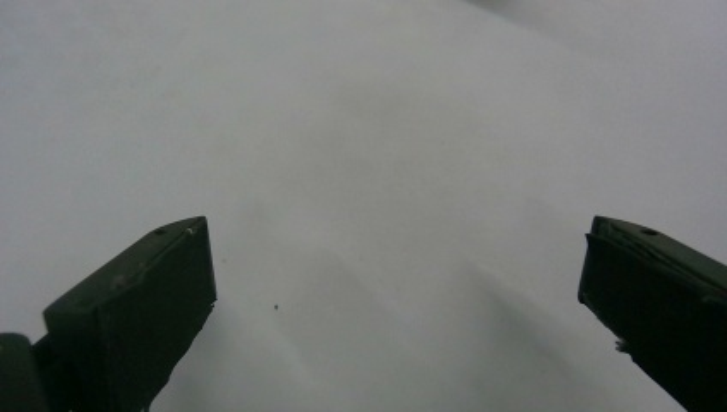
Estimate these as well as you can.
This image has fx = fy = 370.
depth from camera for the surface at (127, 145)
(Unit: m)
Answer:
0.145 m
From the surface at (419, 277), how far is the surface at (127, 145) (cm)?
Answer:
12.3 cm
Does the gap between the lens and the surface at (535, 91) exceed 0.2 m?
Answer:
no
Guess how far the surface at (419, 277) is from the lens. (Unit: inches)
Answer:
4.8 in
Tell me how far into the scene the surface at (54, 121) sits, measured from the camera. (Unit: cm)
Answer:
15.1 cm
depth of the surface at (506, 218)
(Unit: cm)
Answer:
13.3 cm
